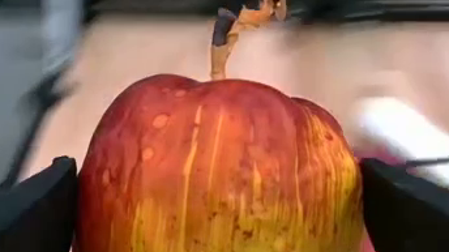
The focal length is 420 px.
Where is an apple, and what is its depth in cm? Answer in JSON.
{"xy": [218, 210], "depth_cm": 8.2}
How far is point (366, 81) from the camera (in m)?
0.540
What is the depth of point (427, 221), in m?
0.079
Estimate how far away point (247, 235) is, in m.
0.083
